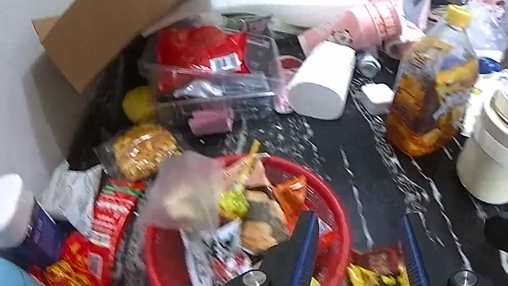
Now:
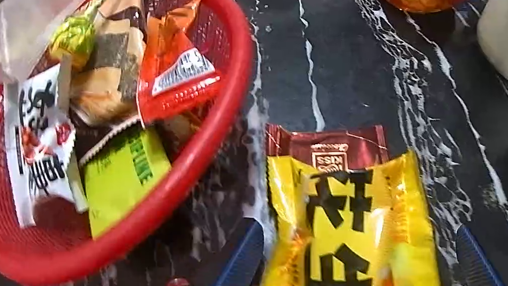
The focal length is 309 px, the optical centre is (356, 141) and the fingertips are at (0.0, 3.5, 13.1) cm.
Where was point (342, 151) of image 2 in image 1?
[383, 258]
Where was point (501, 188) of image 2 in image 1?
[470, 266]
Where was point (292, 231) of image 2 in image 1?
out of view
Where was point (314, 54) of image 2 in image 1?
[360, 196]
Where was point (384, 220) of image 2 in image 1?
out of view
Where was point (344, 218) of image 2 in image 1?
out of view
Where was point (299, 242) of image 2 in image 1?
out of view
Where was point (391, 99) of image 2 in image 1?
[405, 221]
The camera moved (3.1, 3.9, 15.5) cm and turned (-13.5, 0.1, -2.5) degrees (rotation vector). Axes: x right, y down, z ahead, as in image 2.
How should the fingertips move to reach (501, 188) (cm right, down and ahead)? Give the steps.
Same point in image 1: (470, 266)
Lens distortion: too large to triangulate
Estimated depth ≈ 17.1 cm
Right of the camera ≈ 8.8 cm
Down from the camera ≈ 2.9 cm
Offset = (right, down, depth) − fingertips = (8.8, 2.9, 17.1) − (0.0, 3.5, 13.1) = (8.8, -0.6, 4.0) cm
Between the fingers? no
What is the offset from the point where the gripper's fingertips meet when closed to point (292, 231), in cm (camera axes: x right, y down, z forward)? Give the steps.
Same point in image 1: out of view, so can't triangulate
Estimated depth ≈ 11.4 cm
Right of the camera ≈ -2.5 cm
Down from the camera ≈ 3.5 cm
Offset = (right, down, depth) − fingertips = (-2.5, 3.5, 11.4) − (0.0, 3.5, 13.1) = (-2.5, 0.0, -1.7) cm
Between the fingers? maybe
